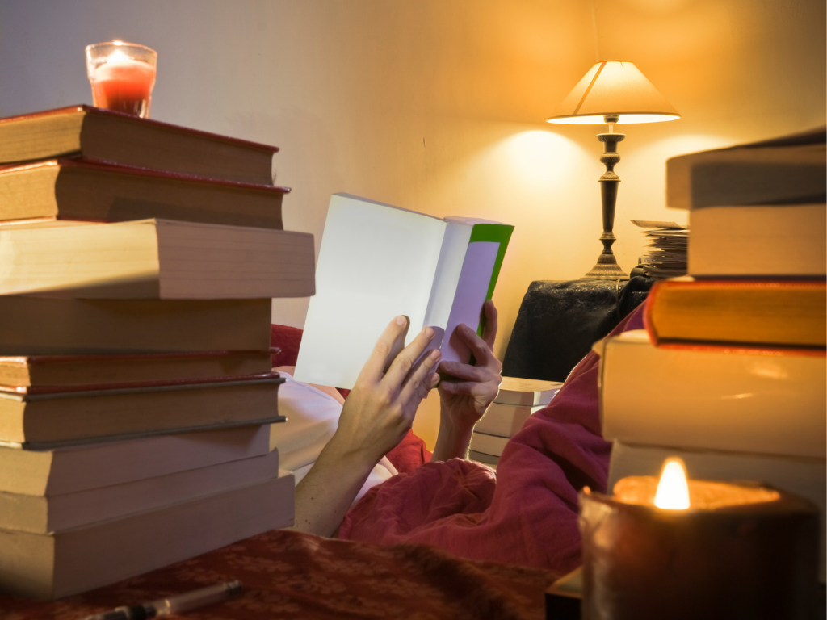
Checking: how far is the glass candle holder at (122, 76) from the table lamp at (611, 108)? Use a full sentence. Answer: The glass candle holder at (122, 76) and the table lamp at (611, 108) are 1.70 m apart.
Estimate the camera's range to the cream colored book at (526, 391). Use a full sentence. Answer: The cream colored book at (526, 391) lies at roughly 2.11 m from the camera.
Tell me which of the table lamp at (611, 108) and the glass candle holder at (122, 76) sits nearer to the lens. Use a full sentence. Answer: When the table lamp at (611, 108) and the glass candle holder at (122, 76) are compared by distance to the camera, the closer is the glass candle holder.
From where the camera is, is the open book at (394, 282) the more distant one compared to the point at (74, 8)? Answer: no
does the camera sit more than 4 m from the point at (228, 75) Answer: no
